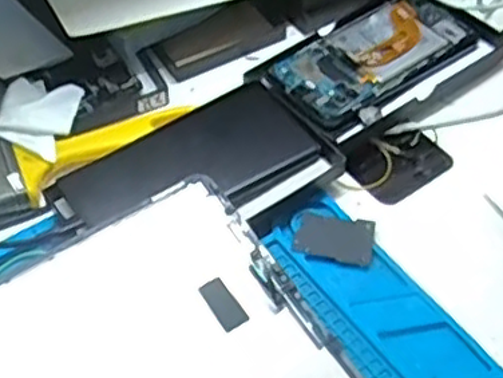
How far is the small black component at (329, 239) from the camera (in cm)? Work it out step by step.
Edge pixels: (294, 233), (374, 246)
Actual size ≈ 5.1 cm
Apparent size = √((374 - 294)² + (246 - 233)²) = 81 px
Focal length ≈ 770 px
Depth = focal length × actual size / apparent size = 770 × 5.1 / 81 = 48.5 cm
